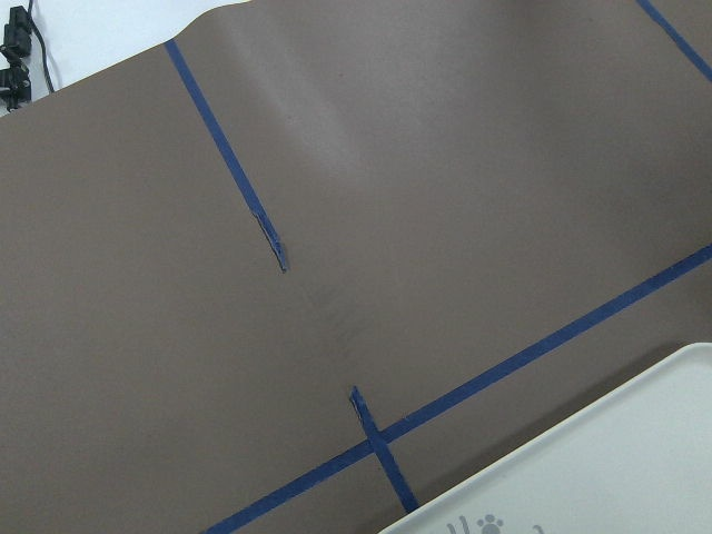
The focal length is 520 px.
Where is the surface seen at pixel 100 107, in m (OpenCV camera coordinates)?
(-0.230, -0.146, 0.464)

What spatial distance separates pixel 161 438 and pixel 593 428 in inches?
12.26

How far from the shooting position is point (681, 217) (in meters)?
0.411

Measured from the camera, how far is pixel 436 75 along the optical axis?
459 mm

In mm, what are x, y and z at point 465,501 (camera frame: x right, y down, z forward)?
(75, 159, 356)

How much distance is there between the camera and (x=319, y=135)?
44.7 cm

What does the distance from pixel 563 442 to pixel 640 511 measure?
0.065 meters

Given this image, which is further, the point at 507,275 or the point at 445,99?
the point at 445,99

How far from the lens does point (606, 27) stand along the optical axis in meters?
0.466

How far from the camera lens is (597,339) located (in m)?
0.386

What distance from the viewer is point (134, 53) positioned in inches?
20.02

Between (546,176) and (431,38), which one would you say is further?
(431,38)

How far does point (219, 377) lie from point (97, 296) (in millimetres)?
122

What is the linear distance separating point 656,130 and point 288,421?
15.06 inches

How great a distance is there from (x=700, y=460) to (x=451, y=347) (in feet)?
0.611

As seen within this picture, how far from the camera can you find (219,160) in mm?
444

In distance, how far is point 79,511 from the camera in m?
0.368

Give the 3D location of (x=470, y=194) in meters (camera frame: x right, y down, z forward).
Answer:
(0.093, -0.062, 0.425)

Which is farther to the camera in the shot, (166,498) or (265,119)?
(265,119)

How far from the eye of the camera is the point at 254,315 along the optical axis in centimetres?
40.3

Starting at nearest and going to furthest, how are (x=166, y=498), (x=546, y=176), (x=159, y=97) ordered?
(x=166, y=498) < (x=546, y=176) < (x=159, y=97)

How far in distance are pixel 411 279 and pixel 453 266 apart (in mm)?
35

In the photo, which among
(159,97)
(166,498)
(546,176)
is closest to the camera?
(166,498)
